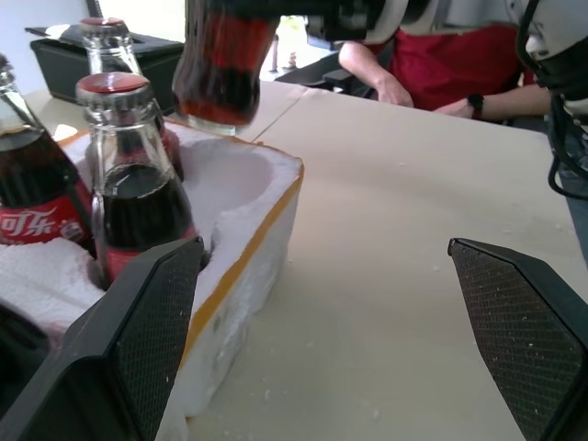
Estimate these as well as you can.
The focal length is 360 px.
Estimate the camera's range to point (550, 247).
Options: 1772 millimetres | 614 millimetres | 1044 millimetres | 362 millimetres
362 millimetres
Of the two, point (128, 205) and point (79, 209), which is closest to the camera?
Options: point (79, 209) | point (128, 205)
point (128, 205)
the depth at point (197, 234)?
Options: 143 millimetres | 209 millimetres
209 millimetres
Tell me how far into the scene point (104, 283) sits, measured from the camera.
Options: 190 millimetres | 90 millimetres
190 millimetres
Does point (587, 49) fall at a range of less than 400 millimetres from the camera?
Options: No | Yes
Yes
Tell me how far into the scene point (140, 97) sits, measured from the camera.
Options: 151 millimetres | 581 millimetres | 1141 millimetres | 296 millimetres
151 millimetres
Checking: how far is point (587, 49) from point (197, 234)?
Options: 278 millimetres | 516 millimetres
278 millimetres
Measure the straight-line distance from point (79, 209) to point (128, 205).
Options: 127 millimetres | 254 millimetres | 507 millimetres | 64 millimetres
64 millimetres
